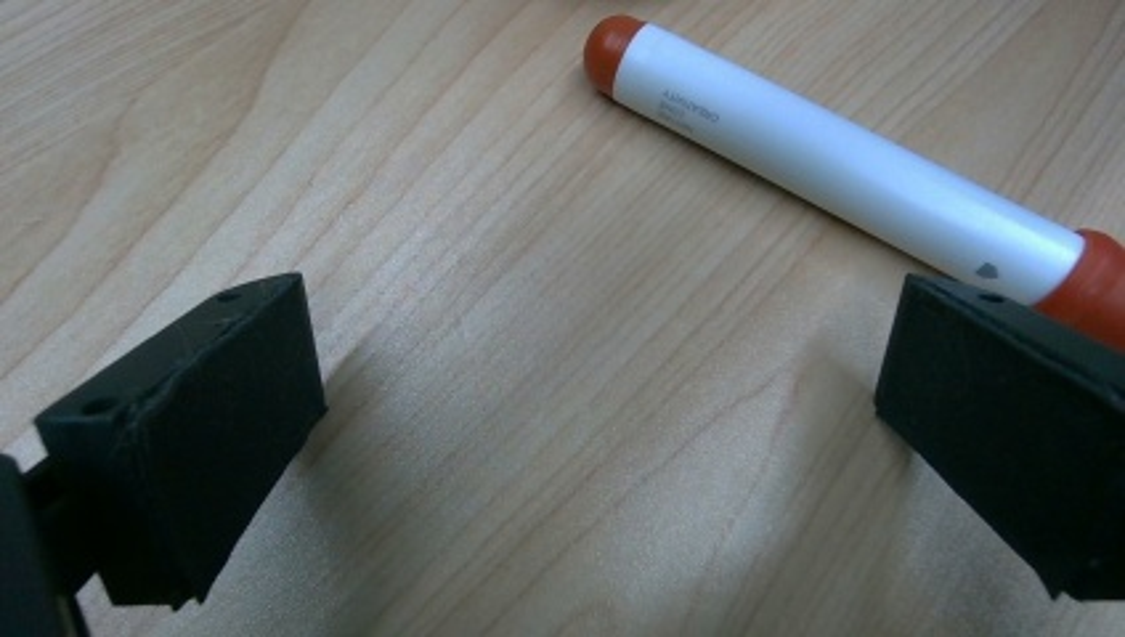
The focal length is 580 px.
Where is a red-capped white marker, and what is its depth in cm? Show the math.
Position in the image: (850, 165)
Opposite edges: (844, 220), (882, 138)
Size in the image = sqrt((882 - 844)^2 + (220 - 138)^2) = 90 px
True size: about 1.5 cm
Distance from the camera = focal length * true size / size in the image = 580 * 1.5 / 90 = 9.7 cm
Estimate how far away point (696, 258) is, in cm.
10.4
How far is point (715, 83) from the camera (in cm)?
10.1
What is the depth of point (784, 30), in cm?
12.5
